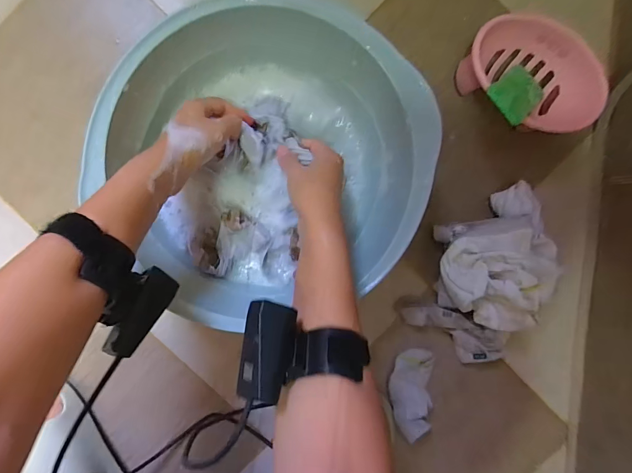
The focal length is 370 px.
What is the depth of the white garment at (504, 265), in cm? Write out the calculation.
Edges: (514, 184), (513, 332)
Real size ≈ 17.7 cm
Size in the image = √((514 − 513)² + (332 − 184)²) = 148 px
Distance from the camera = focal length × real size ÷ size in the image = 370 × 17.7 ÷ 148 = 44.2 cm
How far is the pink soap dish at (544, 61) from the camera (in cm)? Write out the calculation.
Edges: (474, 37), (602, 111)
Real size ≈ 17.0 cm
Size in the image = √((602 − 474)² + (111 − 37)²) = 148 px
Distance from the camera = focal length × real size ÷ size in the image = 370 × 17.0 ÷ 148 = 42.5 cm
